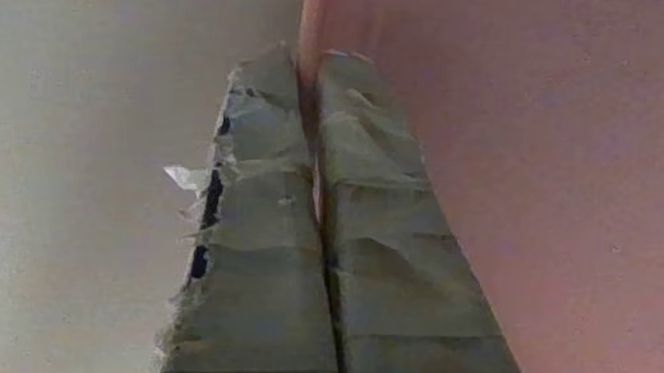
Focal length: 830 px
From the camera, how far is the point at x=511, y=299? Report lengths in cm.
17.6 centimetres
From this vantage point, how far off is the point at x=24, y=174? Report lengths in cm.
12.4 centimetres
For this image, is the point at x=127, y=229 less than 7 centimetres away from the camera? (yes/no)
no
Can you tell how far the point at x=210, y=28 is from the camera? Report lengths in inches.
5.2 inches
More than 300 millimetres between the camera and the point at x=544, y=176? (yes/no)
no
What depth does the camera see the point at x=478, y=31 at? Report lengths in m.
0.166 metres
